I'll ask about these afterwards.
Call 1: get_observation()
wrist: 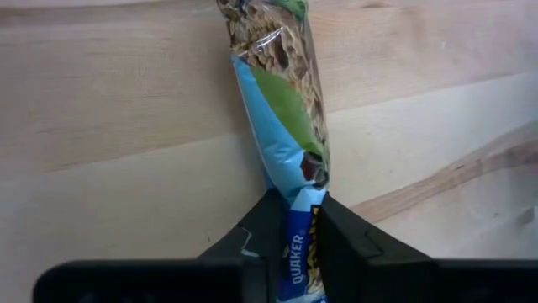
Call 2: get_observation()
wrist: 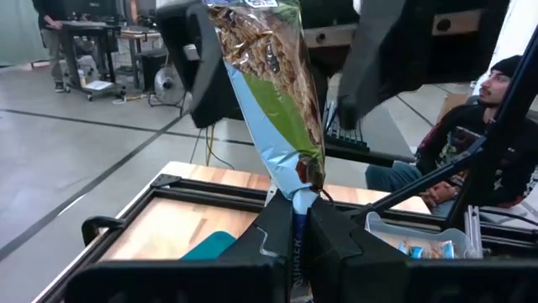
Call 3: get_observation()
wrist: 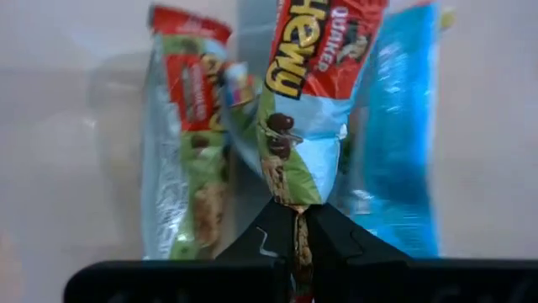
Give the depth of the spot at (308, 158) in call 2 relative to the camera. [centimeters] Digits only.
8.9

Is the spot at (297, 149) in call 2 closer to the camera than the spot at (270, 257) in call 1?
No.

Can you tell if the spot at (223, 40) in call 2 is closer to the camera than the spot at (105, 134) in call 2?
Yes.

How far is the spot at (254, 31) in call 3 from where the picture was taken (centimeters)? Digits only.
14.1

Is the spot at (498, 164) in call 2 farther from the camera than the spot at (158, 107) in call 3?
Yes.

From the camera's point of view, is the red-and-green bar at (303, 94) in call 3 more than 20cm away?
No.

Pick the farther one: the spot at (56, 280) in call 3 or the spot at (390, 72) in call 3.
spot at (56, 280) in call 3

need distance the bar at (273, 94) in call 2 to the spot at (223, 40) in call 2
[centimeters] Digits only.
2.4

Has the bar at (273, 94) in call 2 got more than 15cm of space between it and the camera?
No.

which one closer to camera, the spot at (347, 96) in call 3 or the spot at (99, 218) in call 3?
spot at (347, 96) in call 3

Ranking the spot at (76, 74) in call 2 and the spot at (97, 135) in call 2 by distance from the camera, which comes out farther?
spot at (76, 74) in call 2

